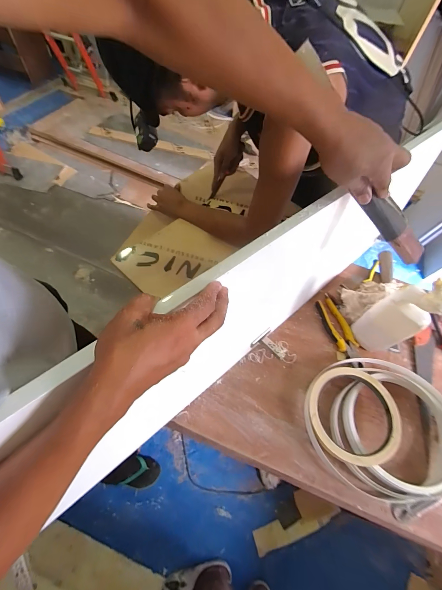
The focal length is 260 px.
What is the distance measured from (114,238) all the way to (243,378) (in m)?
1.457

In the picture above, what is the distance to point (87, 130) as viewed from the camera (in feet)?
7.167

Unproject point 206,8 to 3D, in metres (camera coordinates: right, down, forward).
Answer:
(-0.012, -0.241, 0.220)

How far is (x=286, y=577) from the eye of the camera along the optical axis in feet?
3.180

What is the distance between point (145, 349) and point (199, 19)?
0.289 m

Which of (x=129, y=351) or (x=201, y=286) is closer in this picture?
(x=129, y=351)

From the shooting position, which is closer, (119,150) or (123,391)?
(123,391)

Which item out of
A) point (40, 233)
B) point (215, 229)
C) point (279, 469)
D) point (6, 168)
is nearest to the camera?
point (279, 469)

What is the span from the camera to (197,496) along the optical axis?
1.107m

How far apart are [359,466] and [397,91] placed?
32.64 inches

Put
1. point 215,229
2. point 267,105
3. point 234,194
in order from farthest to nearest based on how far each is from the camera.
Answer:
point 234,194 > point 215,229 > point 267,105

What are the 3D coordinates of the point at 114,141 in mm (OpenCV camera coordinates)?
(-867, -1256, 2165)

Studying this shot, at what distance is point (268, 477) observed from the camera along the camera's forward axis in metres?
1.141

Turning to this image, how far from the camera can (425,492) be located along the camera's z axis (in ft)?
1.635

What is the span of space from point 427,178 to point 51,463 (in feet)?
8.587

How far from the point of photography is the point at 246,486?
1144 mm

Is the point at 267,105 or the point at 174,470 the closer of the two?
the point at 267,105

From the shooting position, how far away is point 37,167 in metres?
2.027

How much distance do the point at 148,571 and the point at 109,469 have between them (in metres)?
0.859

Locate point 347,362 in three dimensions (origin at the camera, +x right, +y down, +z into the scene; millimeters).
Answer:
(302, 162, 632)

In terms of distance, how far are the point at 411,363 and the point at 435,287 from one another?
0.282m

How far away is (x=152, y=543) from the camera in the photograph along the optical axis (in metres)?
1.034

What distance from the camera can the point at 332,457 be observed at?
0.540 meters
